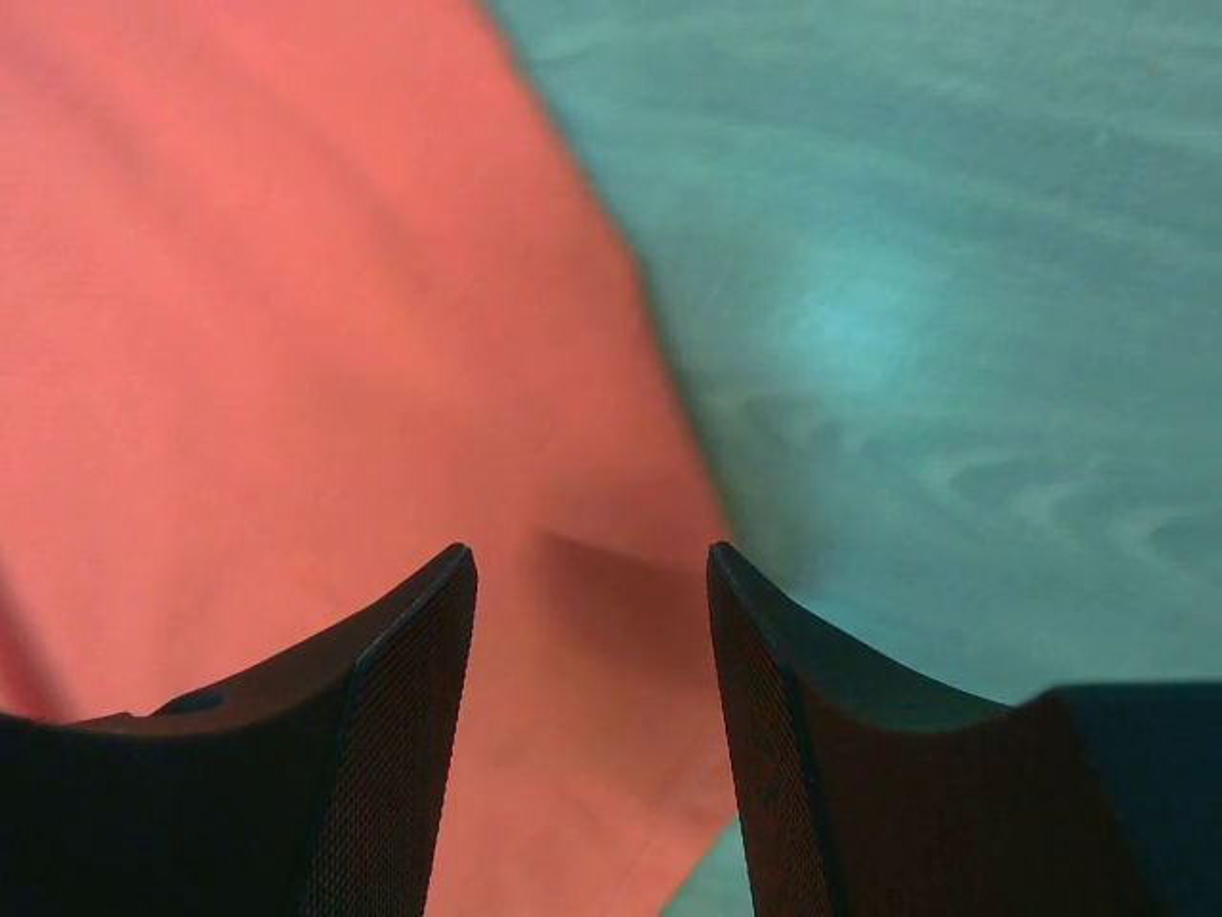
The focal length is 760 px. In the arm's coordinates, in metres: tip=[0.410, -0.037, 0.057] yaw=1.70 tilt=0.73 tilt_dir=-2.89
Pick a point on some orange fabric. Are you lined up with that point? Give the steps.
Orange fabric: at (329, 335)
Going straight down, the gripper lands at: (605, 529)
Gap right in the picture: about -0.064 m
Gap up in the picture: about 0.047 m
Picture right, in the arm's axes = (cos(yaw), sin(yaw)) = (cos(1.70), sin(1.70)) = (-0.129, 0.992)
Picture up, in the arm's axes = (-sin(yaw), cos(yaw)) = (-0.992, -0.129)
Move = gap right * picture right + gap up * picture up = -0.064 * (-0.129, 0.992) + 0.047 * (-0.992, -0.129) = (-0.038, -0.070) m
Target = tip + move = (0.410, -0.037) + (-0.038, -0.070) = (0.372, -0.107) m
Distance to move = sqrt((-0.038)^2 + (-0.070)^2) = 0.080 m
Lined up (within 0.02 m)? 0.080 >= 0.02, so no
